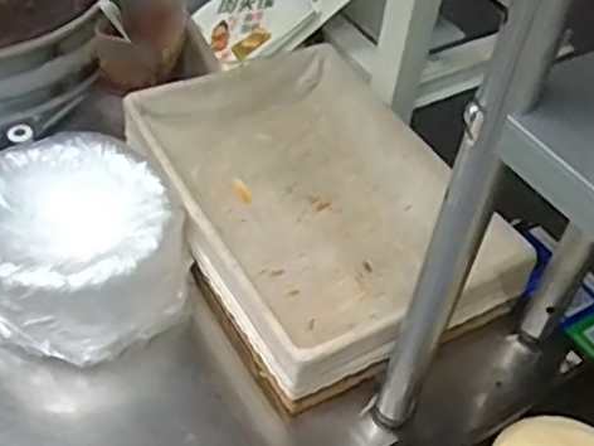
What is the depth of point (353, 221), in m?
0.714
